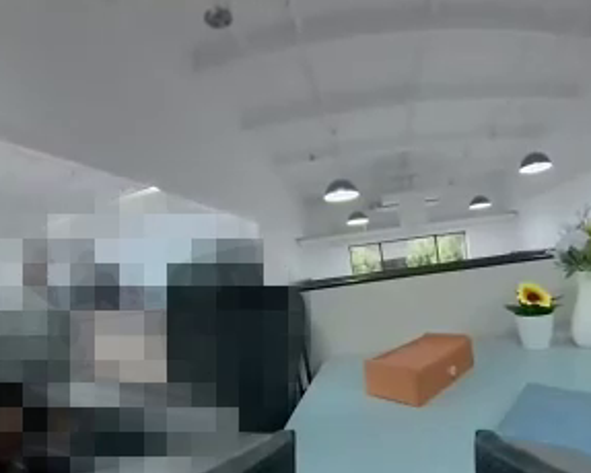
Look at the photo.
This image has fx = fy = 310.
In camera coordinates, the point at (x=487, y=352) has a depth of 677 mm.
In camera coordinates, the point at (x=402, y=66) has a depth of 3518 mm.
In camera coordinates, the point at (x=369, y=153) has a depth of 5013 mm.
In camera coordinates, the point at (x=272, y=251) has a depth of 5548 mm.
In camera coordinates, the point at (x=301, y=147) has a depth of 4869 mm.
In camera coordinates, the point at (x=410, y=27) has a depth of 2940 mm.
